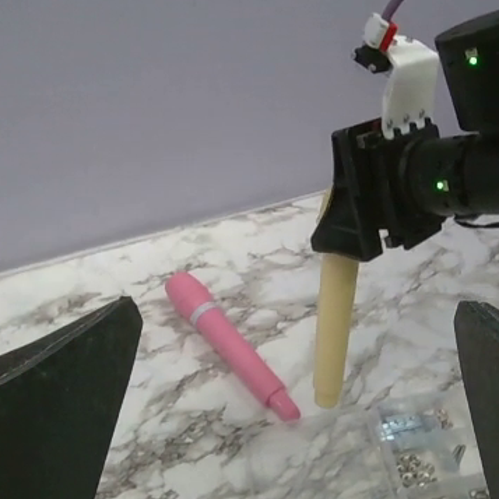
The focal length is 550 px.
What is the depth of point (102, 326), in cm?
12.6
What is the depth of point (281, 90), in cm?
74.8
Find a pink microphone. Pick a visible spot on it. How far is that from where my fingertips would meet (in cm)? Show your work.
Where the fingertips would meet: at (300, 317), depth ≈ 14.9 cm
Pink microphone: at (190, 298), depth ≈ 66.0 cm
Forward = object depth − fingertip depth = 66.0 − 14.9 = 51.1 cm
Right of the fingertips ≈ -15.4 cm
Down from the fingertips ≈ 4.1 cm
Total distance = √(forward² + right² + down²) = √(51.1² + (-15.4)² + 4.1²) = 53.5 cm
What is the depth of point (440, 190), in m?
0.371
